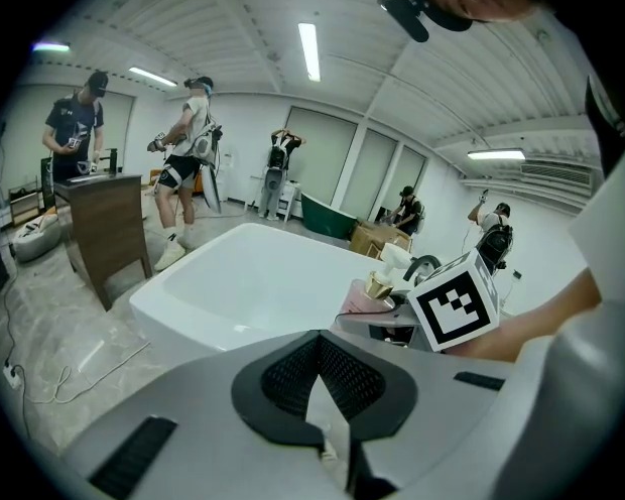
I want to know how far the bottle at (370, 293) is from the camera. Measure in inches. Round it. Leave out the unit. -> 8
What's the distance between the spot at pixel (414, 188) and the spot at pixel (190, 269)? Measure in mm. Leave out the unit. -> 4373
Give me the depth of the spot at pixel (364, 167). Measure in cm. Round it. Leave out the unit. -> 322
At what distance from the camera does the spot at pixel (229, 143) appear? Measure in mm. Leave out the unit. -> 3086
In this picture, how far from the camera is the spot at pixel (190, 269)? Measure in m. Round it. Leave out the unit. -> 0.41
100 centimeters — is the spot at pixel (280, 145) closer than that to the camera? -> Nope
